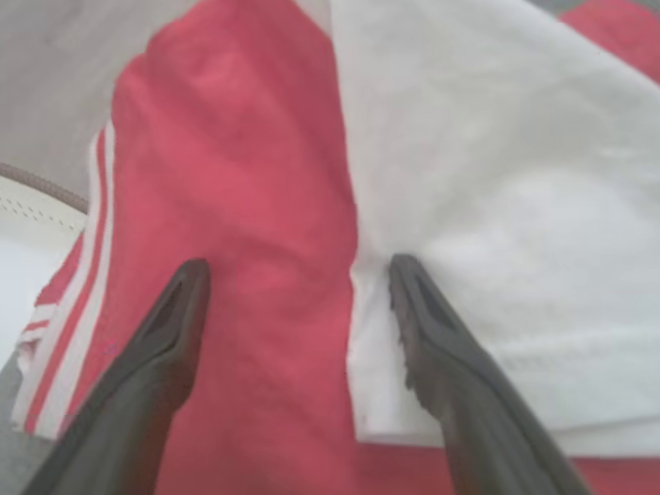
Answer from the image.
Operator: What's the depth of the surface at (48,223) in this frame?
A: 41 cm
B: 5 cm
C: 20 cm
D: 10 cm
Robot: A
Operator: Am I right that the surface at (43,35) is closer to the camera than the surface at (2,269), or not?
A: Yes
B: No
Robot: B
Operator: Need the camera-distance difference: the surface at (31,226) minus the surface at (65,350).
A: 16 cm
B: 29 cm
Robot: B
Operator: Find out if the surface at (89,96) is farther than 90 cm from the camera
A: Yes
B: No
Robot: B
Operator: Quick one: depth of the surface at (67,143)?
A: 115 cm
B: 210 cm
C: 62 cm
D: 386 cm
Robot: C
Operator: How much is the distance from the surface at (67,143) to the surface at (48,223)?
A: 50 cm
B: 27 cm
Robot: B
